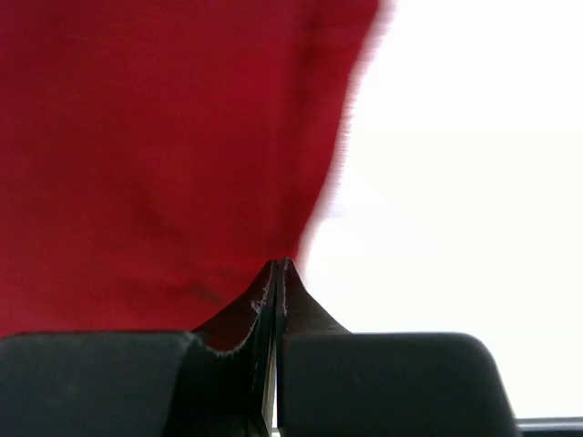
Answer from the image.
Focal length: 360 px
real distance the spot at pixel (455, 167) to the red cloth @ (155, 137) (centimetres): 12.7
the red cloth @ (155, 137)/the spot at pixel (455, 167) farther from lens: spot at pixel (455, 167)
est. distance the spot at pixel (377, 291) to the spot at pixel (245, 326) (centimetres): 13.4
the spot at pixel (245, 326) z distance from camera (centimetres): 8.2
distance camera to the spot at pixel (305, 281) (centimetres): 19.4
